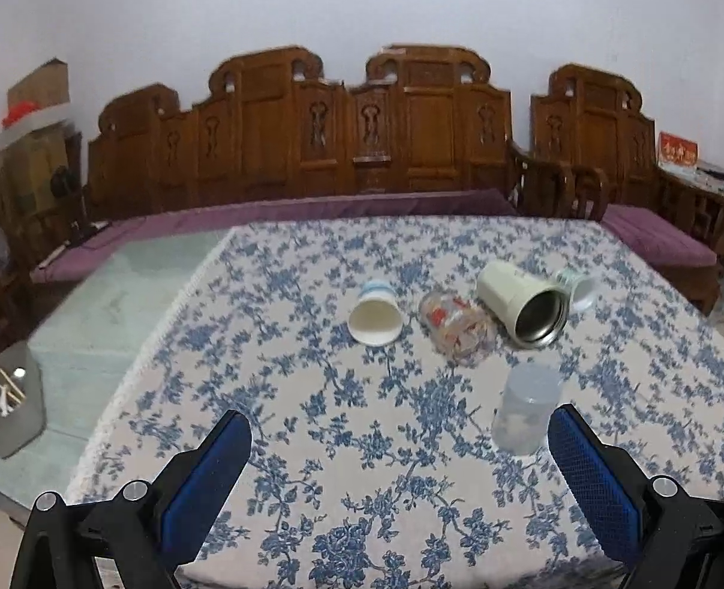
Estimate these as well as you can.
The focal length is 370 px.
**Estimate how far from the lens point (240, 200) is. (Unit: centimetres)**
155 cm from the camera.

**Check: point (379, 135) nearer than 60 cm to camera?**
No

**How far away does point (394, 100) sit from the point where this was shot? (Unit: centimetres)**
I'd say 139 cm.

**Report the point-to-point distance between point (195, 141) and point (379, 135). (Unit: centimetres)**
Around 85 cm, point to point.

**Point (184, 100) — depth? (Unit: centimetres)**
Roughly 144 cm.

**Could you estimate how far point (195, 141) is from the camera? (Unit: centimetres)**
Maybe 148 cm.

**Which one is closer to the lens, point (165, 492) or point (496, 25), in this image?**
Point (165, 492) is nearer the lens.

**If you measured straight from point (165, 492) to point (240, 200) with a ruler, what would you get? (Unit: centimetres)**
Roughly 163 cm.

